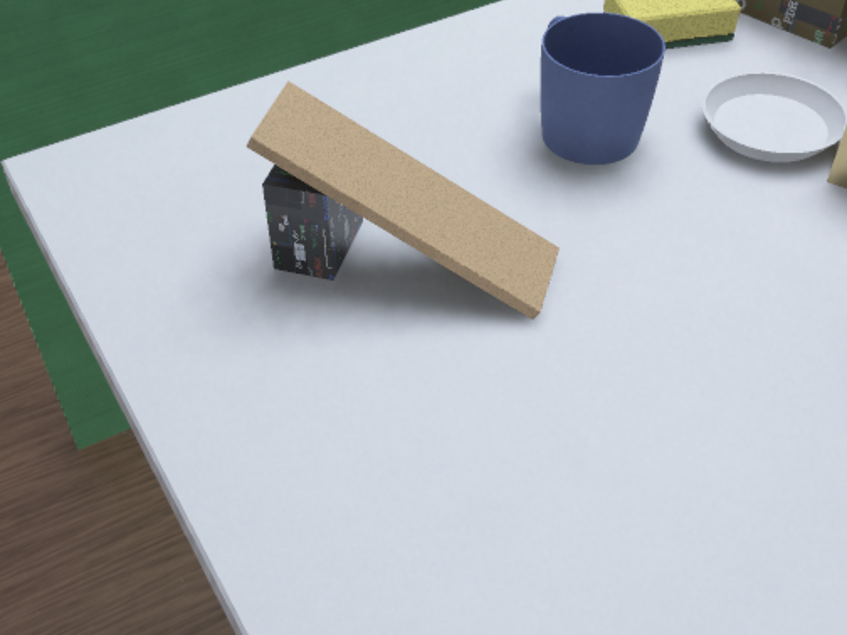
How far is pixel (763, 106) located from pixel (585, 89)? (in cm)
16 cm
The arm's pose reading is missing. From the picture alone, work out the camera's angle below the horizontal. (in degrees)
45 degrees
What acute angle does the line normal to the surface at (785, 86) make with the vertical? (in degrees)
54 degrees
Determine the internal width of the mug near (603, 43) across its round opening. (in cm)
8 cm
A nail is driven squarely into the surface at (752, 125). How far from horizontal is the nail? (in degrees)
90 degrees
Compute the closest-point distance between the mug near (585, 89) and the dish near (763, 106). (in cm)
4 cm
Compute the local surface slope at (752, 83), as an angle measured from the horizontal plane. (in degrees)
54 degrees
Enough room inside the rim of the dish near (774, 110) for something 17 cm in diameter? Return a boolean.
false
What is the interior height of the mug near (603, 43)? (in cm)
6 cm
